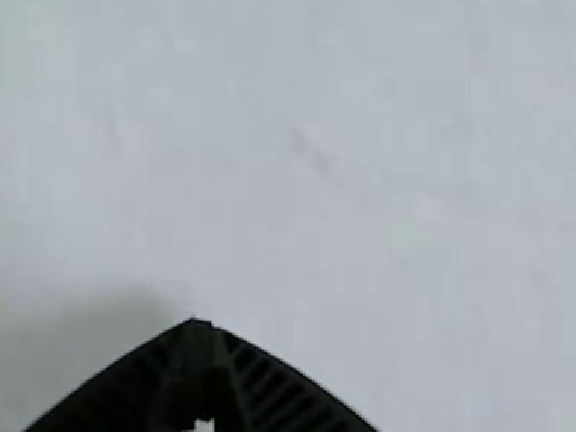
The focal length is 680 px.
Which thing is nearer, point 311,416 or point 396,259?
point 311,416

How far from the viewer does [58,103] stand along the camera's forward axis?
0.507ft

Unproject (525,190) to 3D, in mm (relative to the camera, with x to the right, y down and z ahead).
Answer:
(49, -5, 146)

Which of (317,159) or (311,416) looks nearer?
(311,416)

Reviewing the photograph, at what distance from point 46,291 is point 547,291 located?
10.6 centimetres

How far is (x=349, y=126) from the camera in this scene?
5.93 inches

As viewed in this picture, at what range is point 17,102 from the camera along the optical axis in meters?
0.155

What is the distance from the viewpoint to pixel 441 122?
150 mm

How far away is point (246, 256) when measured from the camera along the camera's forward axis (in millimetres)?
146

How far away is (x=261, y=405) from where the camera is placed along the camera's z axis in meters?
0.107

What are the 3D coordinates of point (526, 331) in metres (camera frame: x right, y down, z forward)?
(0.048, 0.023, 0.141)

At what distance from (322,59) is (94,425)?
0.092 metres

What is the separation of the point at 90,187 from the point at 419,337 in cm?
7.8

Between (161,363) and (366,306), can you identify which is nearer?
(161,363)

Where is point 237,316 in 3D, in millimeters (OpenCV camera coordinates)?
(-11, 21, 144)

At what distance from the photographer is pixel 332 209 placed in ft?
0.484

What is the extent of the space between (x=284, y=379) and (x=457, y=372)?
4.4 centimetres

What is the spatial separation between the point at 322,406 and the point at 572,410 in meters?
0.061

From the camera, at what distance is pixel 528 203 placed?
14.6cm

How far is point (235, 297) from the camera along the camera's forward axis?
0.475 ft

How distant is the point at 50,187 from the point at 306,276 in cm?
6.1
